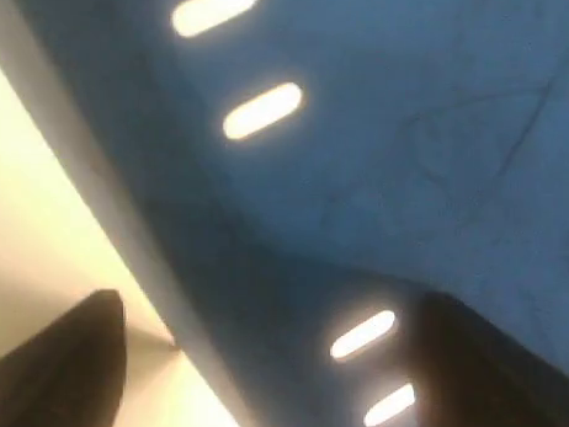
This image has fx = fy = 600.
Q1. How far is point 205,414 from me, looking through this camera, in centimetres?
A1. Approx. 27.1 cm.

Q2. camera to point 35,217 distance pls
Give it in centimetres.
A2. Approx. 26.9 cm.

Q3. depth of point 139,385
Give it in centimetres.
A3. Approx. 25.6 cm.

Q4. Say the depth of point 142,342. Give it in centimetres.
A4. Approx. 27.1 cm.

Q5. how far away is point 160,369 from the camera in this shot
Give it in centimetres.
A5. Approx. 27.0 cm.

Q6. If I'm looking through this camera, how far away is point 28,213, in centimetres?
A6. Approx. 26.8 cm.

